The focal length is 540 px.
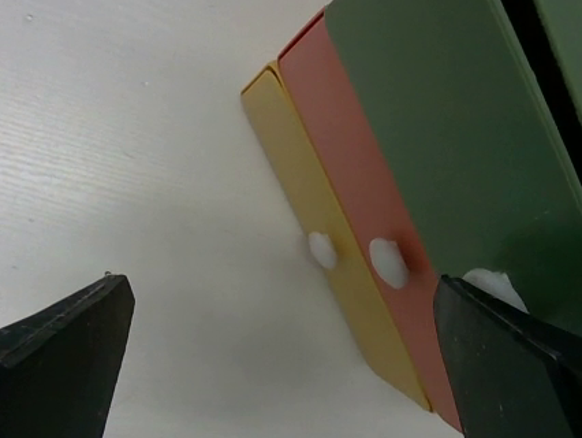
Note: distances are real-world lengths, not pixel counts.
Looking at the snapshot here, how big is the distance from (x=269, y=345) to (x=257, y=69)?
0.161 metres

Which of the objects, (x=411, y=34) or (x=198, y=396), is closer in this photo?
(x=411, y=34)

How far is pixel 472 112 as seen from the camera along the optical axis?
0.421ft

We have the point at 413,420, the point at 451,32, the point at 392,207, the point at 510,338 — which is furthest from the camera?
the point at 413,420

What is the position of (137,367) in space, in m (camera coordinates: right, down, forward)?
(-0.084, 0.081, 0.293)

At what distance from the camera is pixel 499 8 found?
4.25 inches

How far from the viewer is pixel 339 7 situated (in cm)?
15.9

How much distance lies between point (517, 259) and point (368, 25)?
0.245 ft

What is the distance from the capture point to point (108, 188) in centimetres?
28.6

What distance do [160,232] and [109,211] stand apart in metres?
0.029

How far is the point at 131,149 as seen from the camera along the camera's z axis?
0.949 ft

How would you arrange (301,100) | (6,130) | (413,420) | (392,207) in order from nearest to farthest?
(392,207)
(301,100)
(6,130)
(413,420)

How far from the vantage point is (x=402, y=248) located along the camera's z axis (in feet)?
0.673

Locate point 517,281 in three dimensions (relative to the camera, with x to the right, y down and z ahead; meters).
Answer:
(0.059, 0.016, 0.142)

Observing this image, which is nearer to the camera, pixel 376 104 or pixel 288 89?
pixel 376 104

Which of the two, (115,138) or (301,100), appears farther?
(115,138)

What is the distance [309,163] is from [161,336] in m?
0.129

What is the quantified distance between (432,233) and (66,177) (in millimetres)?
197

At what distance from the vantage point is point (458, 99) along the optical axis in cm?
13.0

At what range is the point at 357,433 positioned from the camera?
0.335 meters

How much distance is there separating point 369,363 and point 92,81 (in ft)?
0.745

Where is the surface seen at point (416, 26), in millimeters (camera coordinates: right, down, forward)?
(31, -47, 132)

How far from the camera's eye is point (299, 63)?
0.687 ft
